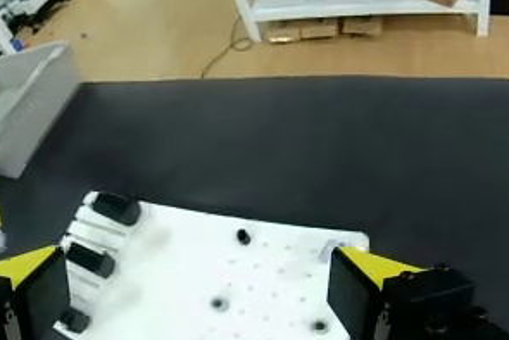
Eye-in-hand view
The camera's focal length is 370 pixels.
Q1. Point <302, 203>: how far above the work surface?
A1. 0 millimeters

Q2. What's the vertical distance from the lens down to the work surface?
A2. 273 millimeters

